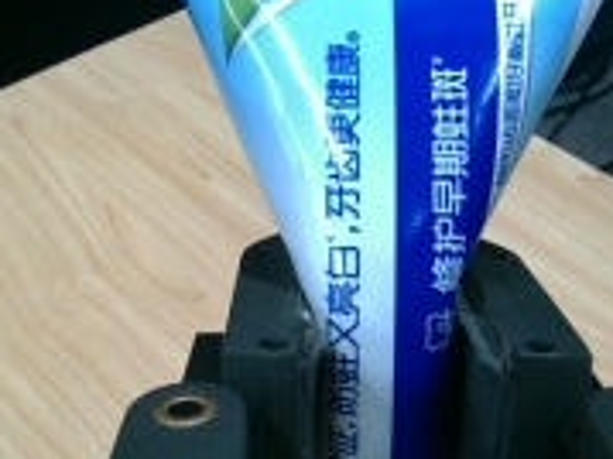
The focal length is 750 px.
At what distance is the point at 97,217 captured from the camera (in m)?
0.428

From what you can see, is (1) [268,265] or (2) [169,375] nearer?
(1) [268,265]

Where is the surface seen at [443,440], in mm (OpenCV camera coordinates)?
(16, 25, 88)

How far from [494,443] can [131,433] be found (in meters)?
0.037

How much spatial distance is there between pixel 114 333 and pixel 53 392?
4.1 cm

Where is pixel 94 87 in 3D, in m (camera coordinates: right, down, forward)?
(-0.146, -0.097, 0.519)

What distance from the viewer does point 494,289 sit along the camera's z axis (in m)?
0.087

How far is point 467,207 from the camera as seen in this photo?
82mm

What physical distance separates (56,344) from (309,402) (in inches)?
12.27

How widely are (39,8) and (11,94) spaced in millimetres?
346

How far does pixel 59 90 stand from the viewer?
516 mm

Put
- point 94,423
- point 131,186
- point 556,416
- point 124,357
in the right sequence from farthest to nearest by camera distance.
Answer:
point 131,186 > point 124,357 > point 94,423 > point 556,416

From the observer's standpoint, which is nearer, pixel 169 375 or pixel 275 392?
pixel 275 392

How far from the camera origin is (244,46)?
82 millimetres

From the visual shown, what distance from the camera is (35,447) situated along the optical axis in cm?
32.5

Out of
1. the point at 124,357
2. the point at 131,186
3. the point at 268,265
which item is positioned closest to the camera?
the point at 268,265

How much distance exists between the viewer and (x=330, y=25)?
7.9cm

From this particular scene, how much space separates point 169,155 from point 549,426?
410mm

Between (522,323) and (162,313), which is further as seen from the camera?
(162,313)

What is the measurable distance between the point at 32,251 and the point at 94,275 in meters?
0.043

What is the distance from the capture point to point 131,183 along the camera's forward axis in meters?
0.448

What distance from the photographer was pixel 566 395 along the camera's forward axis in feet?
0.242

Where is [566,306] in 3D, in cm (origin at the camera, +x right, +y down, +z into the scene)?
(13.2, 3.9, 37.4)
